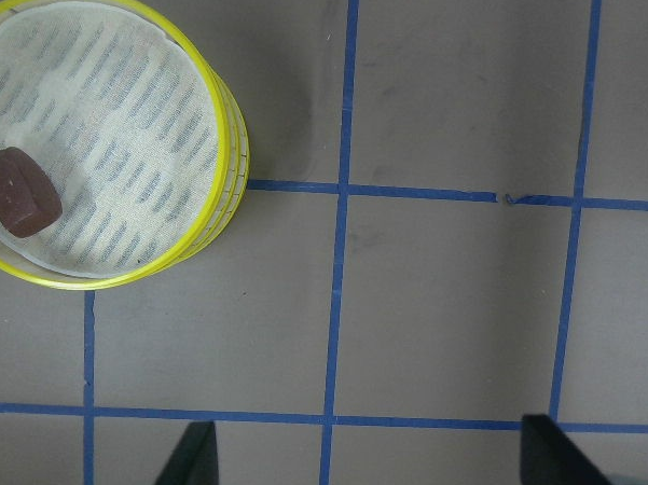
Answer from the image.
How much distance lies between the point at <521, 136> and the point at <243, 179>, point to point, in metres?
My estimate is 0.276 m.
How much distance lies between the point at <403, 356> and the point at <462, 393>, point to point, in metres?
My estimate is 0.075 m.
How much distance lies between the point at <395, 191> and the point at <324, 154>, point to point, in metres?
My estimate is 0.079 m.
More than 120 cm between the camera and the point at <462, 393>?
no
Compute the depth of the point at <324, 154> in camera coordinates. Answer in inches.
19.2 in, roughly.
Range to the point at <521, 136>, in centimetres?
Close to 49.0 cm.
